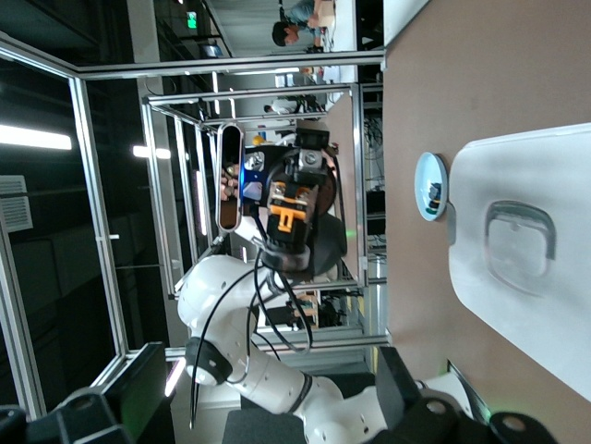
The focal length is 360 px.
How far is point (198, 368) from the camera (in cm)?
67.9
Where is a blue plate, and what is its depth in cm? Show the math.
Location: (429, 173)
Edge pixels: (431, 153), (431, 220)
Size in the image = 220 - 153 = 67 px
True size ~ 17.8 cm
Depth = focal length * true size / size in the image = 360 * 17.8 / 67 = 95.6 cm
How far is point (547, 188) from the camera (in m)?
0.330
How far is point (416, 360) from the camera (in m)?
1.192
